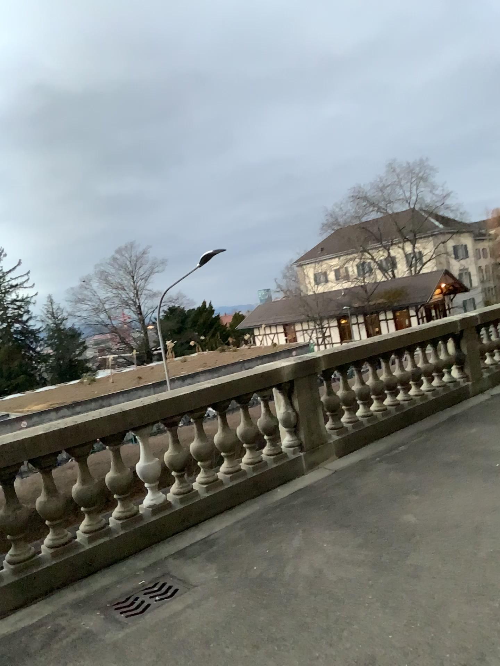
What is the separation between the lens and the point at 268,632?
2.73 meters

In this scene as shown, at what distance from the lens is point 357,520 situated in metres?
3.89

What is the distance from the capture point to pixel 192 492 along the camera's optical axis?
14.9ft

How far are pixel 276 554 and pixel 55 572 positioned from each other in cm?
148

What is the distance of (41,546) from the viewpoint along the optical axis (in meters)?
3.71

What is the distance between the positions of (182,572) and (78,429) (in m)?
1.21

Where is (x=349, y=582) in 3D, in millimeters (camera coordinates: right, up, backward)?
(554, -1422, -3047)

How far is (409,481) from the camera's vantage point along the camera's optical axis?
4469mm

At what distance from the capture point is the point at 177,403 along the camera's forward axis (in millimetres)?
4434

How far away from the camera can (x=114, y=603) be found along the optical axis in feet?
11.0

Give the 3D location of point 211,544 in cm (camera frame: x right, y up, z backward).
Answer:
(-28, -159, -402)

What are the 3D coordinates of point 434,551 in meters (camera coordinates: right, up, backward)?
(1.08, -1.32, -3.21)

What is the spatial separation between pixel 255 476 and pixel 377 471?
1.09 meters

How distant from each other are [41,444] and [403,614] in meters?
2.46

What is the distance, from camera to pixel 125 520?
410 cm

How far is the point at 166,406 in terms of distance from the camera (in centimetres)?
437
